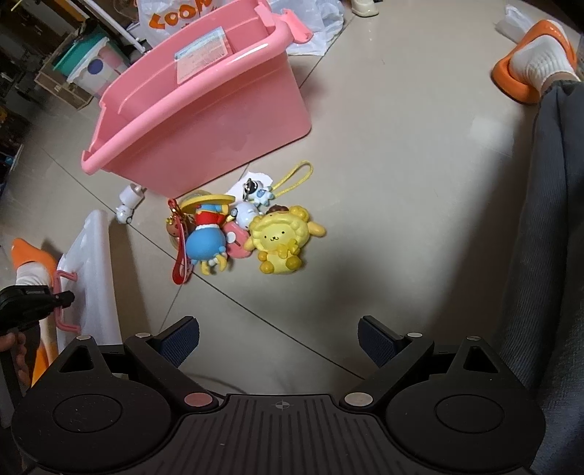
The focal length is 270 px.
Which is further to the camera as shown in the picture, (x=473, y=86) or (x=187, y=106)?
(x=473, y=86)

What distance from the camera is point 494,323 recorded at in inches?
7.74

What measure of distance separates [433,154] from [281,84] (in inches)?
7.25

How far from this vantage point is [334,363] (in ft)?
0.817

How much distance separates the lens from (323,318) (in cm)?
26.4

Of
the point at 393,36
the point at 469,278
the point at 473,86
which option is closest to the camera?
the point at 469,278

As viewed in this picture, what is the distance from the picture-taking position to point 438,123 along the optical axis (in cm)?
26.7

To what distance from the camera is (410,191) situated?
26.2 centimetres

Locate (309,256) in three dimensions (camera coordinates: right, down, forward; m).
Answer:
(0.032, 0.001, 0.285)

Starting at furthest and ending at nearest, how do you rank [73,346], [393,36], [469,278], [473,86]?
[393,36] > [473,86] > [469,278] > [73,346]

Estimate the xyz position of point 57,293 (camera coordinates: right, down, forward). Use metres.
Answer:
(-0.313, 0.054, 0.291)

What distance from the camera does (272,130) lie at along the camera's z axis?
0.979ft

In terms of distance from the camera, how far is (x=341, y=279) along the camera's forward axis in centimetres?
26.7

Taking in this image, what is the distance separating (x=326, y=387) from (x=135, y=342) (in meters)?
0.212

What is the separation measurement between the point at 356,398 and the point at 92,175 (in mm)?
726

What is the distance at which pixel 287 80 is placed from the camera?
23.2cm

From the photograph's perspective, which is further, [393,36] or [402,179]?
[393,36]

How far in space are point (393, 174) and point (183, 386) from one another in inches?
11.32

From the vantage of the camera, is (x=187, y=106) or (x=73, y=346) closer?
(x=73, y=346)

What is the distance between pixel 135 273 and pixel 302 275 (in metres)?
0.265

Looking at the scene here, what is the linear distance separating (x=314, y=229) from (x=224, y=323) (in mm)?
146

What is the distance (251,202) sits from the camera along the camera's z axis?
1.010 ft

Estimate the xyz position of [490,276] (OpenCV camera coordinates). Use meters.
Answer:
(0.209, 0.021, 0.209)
